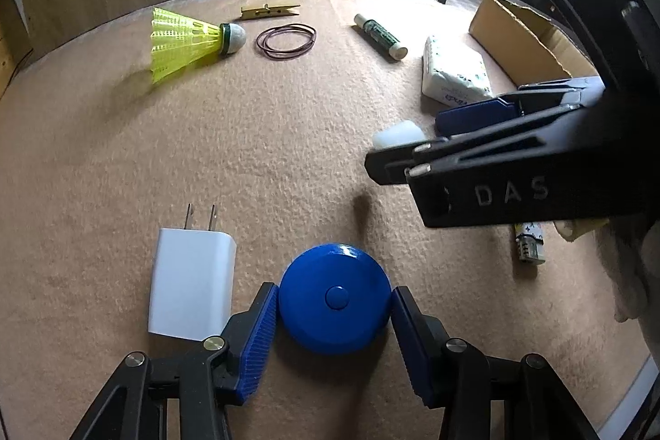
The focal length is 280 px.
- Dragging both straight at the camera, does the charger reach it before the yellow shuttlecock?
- yes
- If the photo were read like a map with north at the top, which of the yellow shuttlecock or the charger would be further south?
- the charger
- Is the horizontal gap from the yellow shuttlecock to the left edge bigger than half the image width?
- no
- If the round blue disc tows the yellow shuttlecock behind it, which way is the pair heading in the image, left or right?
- right
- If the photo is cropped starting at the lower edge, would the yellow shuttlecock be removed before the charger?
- no
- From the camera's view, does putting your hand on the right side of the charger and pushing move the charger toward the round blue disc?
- no
